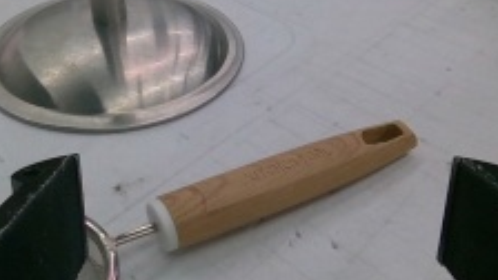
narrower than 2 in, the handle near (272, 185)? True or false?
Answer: True.
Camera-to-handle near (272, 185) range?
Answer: Approx. 7.2 in.
